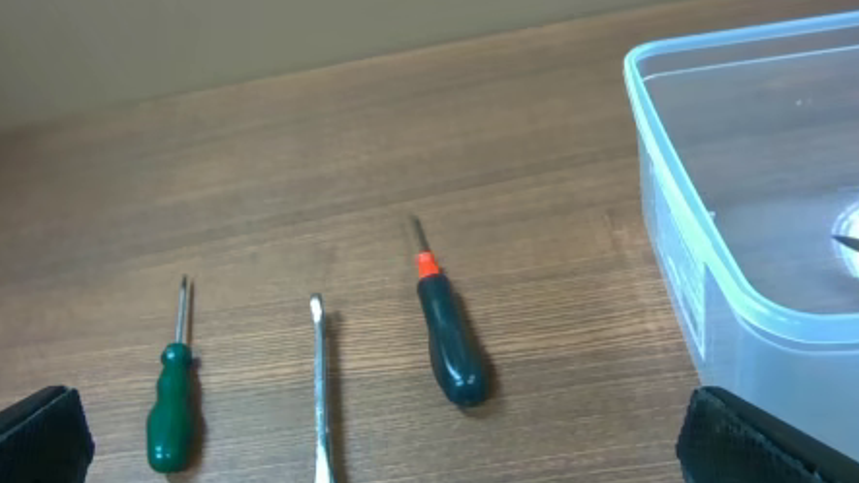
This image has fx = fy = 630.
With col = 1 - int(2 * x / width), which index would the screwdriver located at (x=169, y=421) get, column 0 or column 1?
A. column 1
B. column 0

A.

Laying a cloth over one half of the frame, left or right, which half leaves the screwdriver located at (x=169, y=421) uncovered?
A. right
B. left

A.

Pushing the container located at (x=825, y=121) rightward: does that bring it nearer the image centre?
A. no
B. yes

A.

